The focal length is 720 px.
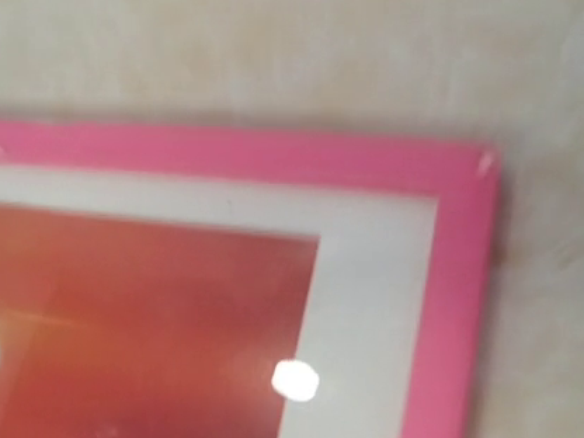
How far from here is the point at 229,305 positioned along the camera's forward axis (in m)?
0.281

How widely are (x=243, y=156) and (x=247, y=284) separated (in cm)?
5.4

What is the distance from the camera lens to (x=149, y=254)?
0.300 metres

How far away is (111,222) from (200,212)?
1.70 inches

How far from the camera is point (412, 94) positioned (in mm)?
299

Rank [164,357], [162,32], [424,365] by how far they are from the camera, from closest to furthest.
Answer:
[424,365]
[164,357]
[162,32]

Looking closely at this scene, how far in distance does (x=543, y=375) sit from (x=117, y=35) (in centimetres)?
26.2

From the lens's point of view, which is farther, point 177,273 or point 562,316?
point 177,273

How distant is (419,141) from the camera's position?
0.273 metres

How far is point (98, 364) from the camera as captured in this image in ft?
0.956

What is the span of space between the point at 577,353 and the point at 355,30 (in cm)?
17.0

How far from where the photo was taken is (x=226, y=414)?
266 millimetres

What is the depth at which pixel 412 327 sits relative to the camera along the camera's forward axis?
10.01 inches

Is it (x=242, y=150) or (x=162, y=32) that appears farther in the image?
(x=162, y=32)

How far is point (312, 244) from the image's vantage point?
0.911 ft

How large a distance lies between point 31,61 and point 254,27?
130mm

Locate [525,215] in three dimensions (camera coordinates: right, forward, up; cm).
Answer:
(9.0, 26.7, 0.2)

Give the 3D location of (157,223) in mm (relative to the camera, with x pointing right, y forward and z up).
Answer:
(-57, 303, -2)

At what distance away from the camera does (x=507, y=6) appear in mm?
299

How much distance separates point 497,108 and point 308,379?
0.133 metres

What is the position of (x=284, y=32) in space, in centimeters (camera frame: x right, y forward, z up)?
(-0.4, 32.9, 8.7)

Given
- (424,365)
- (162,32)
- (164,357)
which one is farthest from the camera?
(162,32)

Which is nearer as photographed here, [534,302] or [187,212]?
[534,302]
